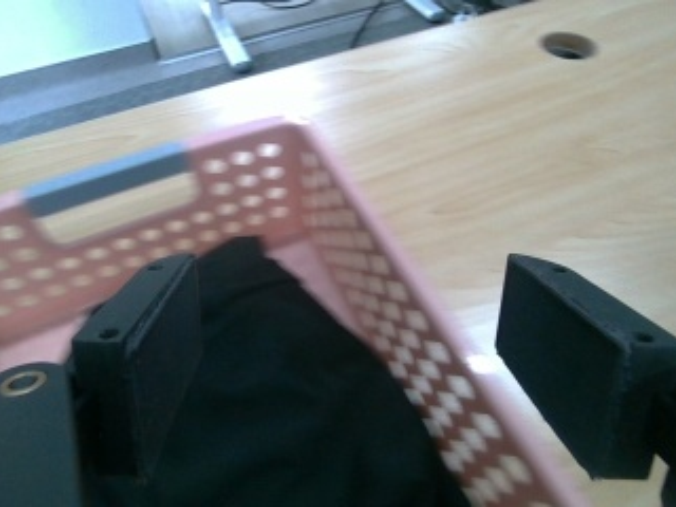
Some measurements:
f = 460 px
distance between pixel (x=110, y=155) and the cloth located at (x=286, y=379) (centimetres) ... 25.5
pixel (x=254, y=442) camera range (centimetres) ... 19.0
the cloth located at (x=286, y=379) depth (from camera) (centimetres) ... 20.6
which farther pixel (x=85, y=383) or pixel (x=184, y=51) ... pixel (x=184, y=51)
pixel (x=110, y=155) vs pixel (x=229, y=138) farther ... pixel (x=110, y=155)
